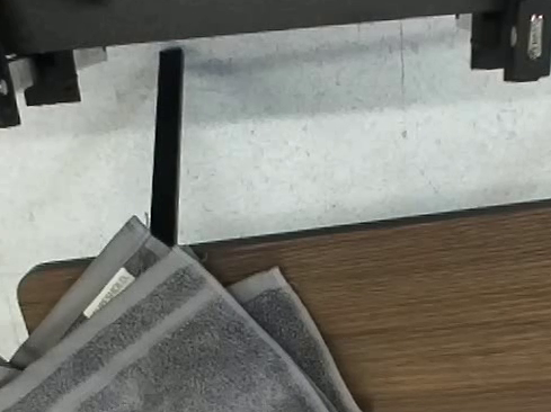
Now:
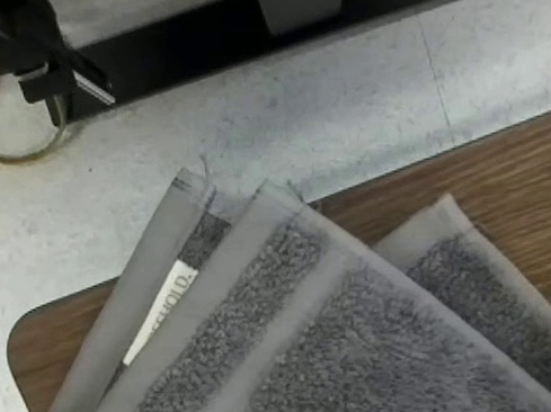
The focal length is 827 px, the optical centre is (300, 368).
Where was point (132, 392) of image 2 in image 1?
[85, 334]
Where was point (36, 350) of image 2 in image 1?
[33, 293]
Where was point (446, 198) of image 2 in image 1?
[275, 269]
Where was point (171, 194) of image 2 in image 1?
[124, 232]
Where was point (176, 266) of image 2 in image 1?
[121, 270]
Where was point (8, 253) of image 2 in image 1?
out of view
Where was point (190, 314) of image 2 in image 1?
[125, 302]
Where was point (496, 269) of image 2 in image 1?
[295, 310]
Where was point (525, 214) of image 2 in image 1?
[318, 282]
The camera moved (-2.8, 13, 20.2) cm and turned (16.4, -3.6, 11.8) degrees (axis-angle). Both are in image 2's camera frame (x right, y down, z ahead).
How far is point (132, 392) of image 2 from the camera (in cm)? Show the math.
Same point in image 1: (85, 334)
Lens distortion: small
With the camera's turn undone = (85, 334) rotated by (-16.4, 3.6, -11.8) degrees = (155, 613)
Parallax in y = 613 − 392 = 221 px
Pixels from centre = 613 − 368 = 245 px
Depth = (focal length × move down − pixels from centre × move ahead) ÷ parallax = (827 × 13 − 245 × 20.2) ÷ 221 = (10751 − 4949) ÷ 221 = 5802 ÷ 221 = 26.3 cm
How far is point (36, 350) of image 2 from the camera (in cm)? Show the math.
Same point in image 1: (33, 293)
Lens distortion: small
With the camera's turn undone = (33, 293) rotated by (-16.4, 3.6, -11.8) degrees = (98, 581)
Parallax in y = 581 − 350 = 231 px
Pixels from centre = 581 − 368 = 213 px
Depth = (focal length × move down − pixels from centre × move ahead) ÷ parallax = (827 × 13 − 213 × 20.2) ÷ 231 = (10751 − 4302.6) ÷ 231 = 6448.4 ÷ 231 = 27.9 cm
